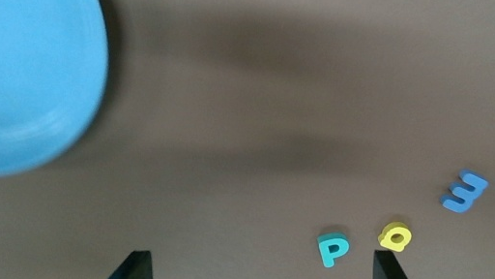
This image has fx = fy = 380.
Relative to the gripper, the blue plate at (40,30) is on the left.
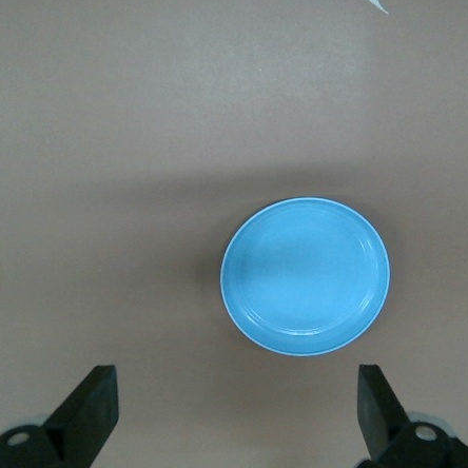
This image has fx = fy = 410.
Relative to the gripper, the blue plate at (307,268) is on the right.
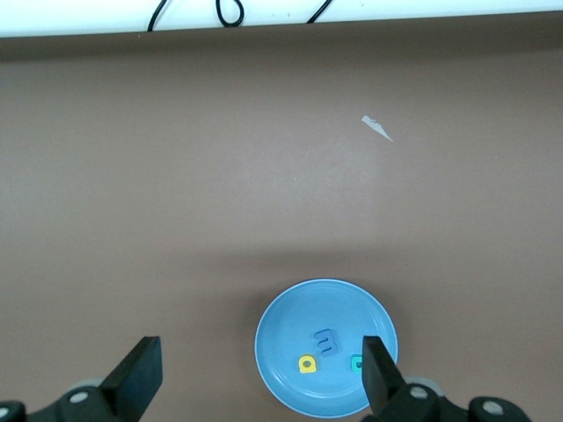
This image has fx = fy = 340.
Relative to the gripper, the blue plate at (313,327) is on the right.
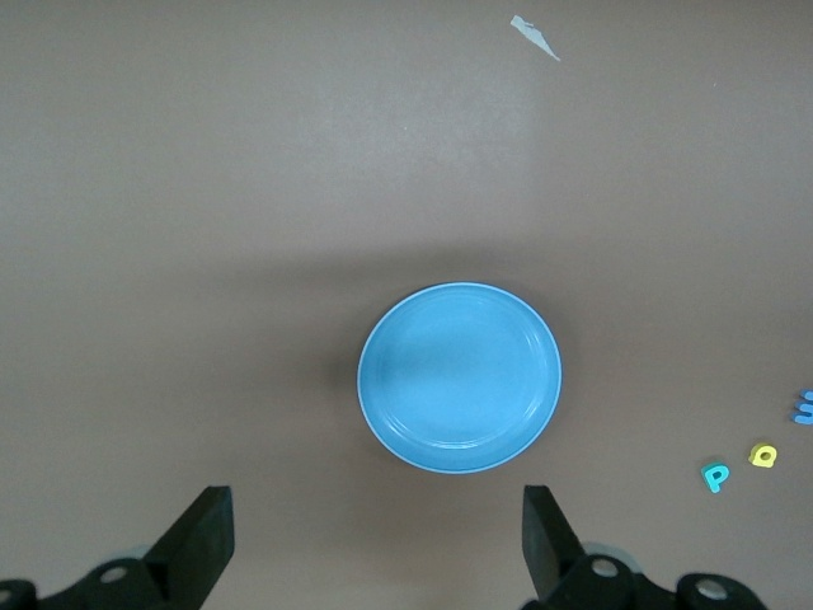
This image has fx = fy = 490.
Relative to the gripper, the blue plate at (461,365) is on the right.
